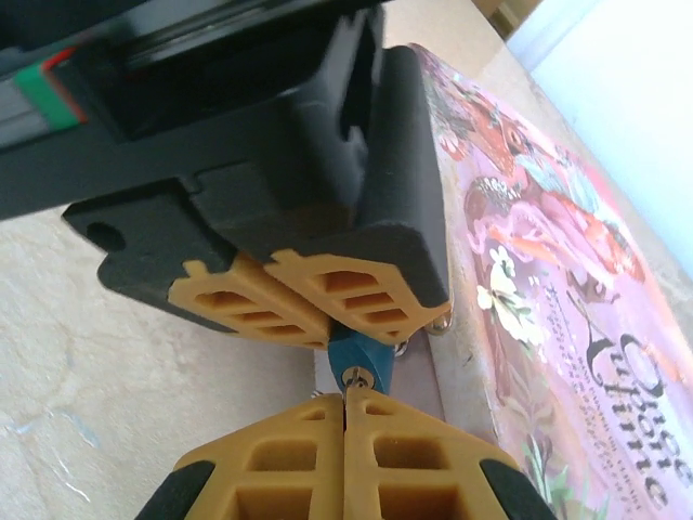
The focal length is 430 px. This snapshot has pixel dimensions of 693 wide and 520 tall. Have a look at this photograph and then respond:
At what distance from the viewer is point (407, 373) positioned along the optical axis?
12.9cm

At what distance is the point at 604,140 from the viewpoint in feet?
1.917

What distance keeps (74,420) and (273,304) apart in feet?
0.404

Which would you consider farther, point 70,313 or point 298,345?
point 70,313

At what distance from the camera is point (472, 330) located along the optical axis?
12.9 centimetres

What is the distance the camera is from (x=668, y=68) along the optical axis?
51.3 cm

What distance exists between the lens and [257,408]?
7.34 inches

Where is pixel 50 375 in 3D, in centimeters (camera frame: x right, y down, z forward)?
(-11.0, 4.4, 15.8)

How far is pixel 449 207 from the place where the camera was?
152mm

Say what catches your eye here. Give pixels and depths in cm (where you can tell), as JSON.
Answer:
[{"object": "keyhole", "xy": [355, 376], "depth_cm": 10.5}, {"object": "pink tin", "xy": [541, 303]}]

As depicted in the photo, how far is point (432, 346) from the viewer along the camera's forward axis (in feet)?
0.441

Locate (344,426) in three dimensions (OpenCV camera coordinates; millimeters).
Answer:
(0, 30, 75)

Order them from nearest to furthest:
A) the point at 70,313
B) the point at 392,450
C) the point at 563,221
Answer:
the point at 392,450 < the point at 70,313 < the point at 563,221

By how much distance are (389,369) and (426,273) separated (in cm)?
5.0

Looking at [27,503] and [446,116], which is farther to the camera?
[446,116]

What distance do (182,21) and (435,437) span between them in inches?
2.71

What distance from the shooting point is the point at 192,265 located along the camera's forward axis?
0.224ft

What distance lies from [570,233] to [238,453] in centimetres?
19.5
